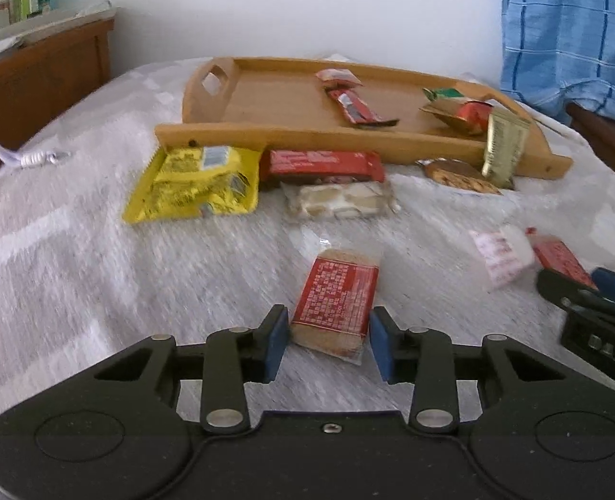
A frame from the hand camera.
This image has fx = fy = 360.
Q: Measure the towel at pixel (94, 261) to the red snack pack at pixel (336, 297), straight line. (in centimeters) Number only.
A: 14.3
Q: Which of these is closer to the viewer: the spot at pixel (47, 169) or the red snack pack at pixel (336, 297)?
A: red snack pack at pixel (336, 297)
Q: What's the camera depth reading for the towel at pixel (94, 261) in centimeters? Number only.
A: 18.6
